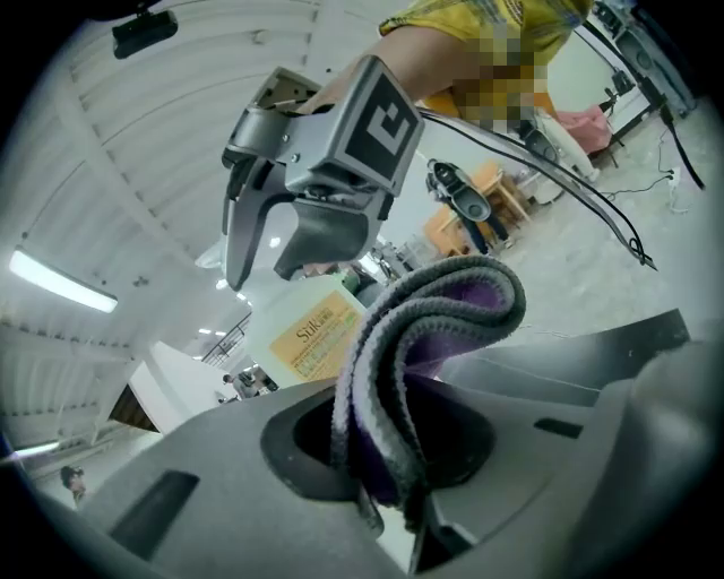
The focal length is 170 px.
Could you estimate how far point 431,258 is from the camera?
13.604ft

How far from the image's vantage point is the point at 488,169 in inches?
81.18

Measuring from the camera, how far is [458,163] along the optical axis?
8.419 ft

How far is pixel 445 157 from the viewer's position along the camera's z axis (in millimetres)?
2637

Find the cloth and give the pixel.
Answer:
[436,329]

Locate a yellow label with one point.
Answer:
[312,334]

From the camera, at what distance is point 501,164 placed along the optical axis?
6.808 feet
